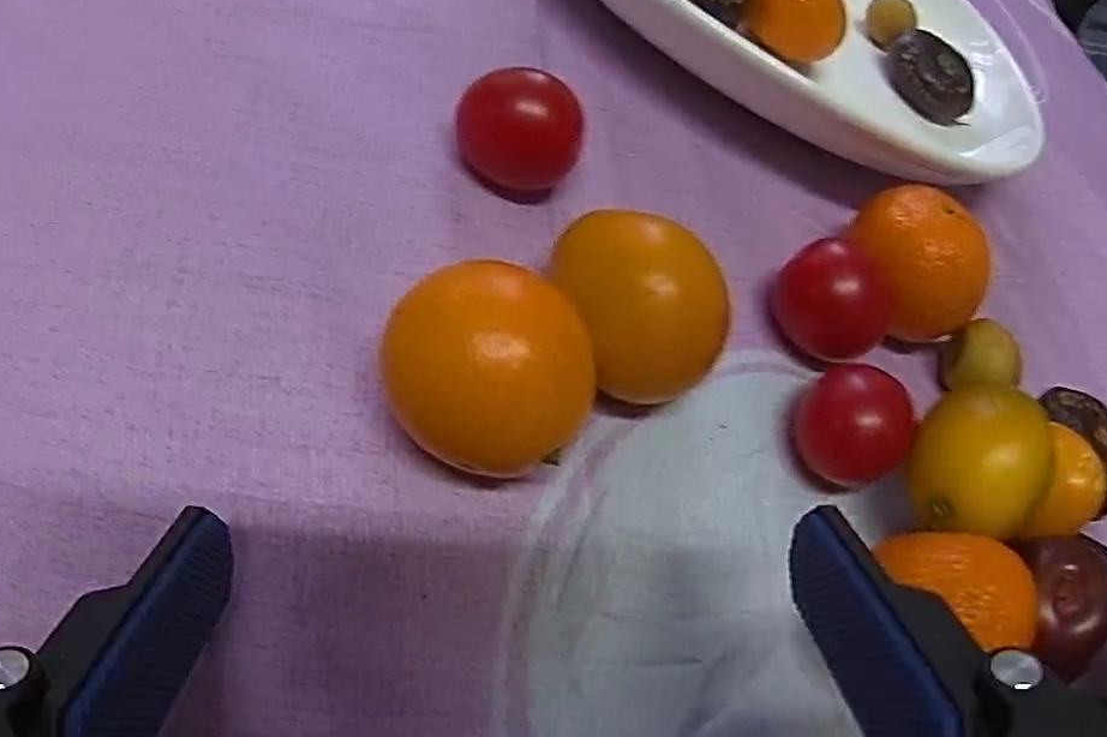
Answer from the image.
Would you mind estimating how wide the orange at (483, 353) is in m? A rough figure will do. Use a full sentence. -> The real-world width of the orange at (483, 353) is close to 0.04 m.
Estimate the red tomato at (516, 120)'s real width, not how big it looks in the image. In m, please. A rough figure will do. Use a full sentence. -> Width-wise, the red tomato at (516, 120) comes in at 0.03 m.
Where along the depth axis is the red tomato at (516, 120), counting from the camera in m? A rough figure will do. Use a full sentence. -> The depth of the red tomato at (516, 120) is 0.17 m.
